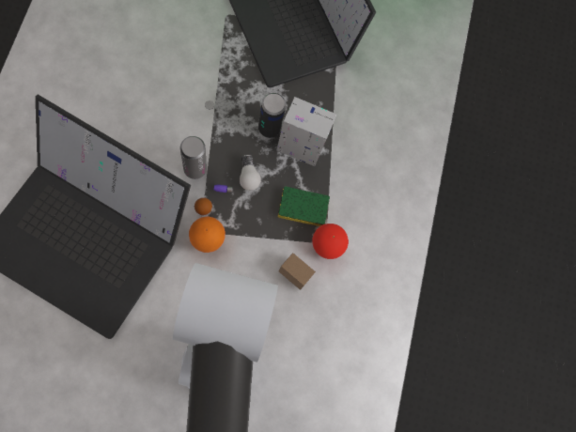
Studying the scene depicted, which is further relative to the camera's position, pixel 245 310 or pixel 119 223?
pixel 119 223

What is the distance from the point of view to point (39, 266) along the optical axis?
51.32 inches

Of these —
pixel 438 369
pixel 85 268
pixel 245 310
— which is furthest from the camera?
pixel 438 369

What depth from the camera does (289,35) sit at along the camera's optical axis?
59.68 inches

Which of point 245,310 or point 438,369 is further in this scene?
point 438,369

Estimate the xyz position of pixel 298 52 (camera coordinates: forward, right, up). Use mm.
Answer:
(1506, 25, 403)

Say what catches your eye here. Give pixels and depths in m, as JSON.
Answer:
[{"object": "can", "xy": [272, 115], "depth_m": 1.324}, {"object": "box", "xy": [304, 131], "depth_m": 1.287}, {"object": "laptop", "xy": [301, 28], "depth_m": 1.524}]

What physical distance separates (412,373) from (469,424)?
24.9 cm

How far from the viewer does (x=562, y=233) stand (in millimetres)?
2310

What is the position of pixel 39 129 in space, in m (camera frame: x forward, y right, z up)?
(1.262, -0.512, 0.180)

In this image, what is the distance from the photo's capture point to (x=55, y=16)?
147.8 centimetres

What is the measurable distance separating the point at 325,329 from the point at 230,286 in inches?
22.60

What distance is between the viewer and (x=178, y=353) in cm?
129.7

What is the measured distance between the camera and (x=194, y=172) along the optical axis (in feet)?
4.450

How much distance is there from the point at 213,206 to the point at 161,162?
16.1 cm

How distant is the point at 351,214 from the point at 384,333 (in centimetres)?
27.9

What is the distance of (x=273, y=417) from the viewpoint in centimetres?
128.3

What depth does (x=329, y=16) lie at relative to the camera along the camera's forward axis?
4.988ft
